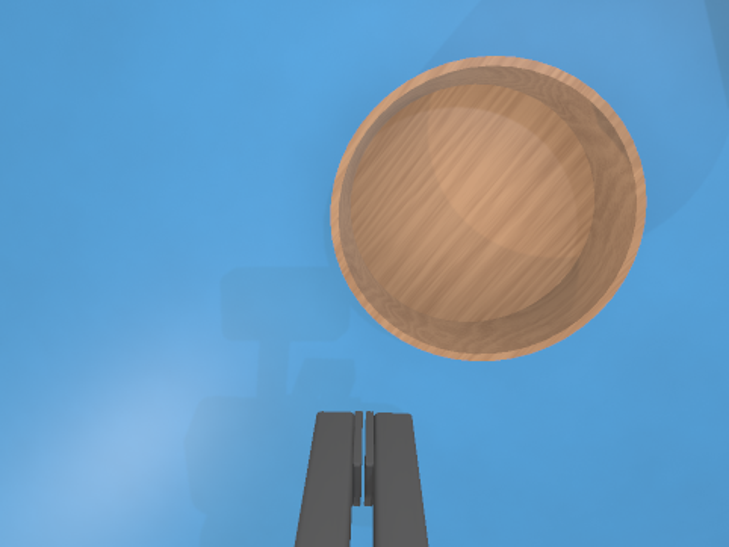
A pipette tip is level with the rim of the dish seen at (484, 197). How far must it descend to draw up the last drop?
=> 33 millimetres.
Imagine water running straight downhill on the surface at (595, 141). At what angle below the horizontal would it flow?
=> 89 deg.
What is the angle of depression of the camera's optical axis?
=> 73 deg.
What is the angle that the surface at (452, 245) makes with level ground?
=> 0 deg.
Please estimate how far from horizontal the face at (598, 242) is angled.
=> 89 deg.
